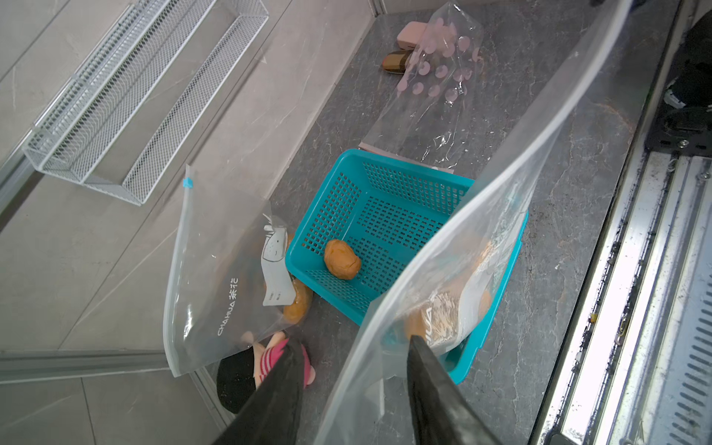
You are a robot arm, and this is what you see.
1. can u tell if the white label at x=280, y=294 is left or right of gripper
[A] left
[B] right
[A] left
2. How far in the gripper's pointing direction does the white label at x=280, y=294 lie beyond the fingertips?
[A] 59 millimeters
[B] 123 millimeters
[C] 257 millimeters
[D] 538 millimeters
[C] 257 millimeters
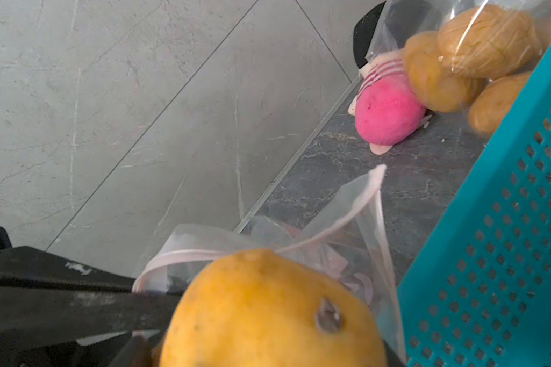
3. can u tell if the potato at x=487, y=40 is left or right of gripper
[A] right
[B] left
[A] right
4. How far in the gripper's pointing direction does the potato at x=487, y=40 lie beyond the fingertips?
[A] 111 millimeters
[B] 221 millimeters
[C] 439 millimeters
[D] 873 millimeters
[B] 221 millimeters
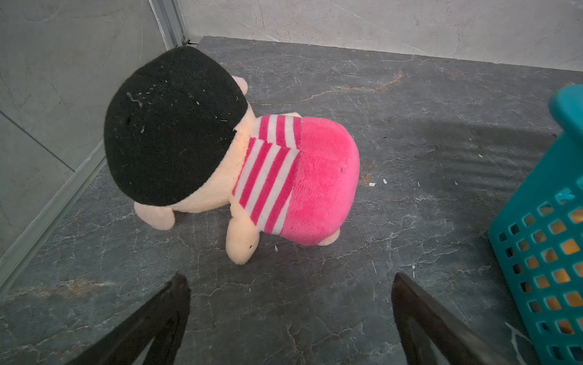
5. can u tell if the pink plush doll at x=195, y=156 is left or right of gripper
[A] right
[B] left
[B] left
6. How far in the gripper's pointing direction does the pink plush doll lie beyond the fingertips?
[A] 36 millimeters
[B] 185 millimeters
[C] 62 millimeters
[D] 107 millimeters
[C] 62 millimeters
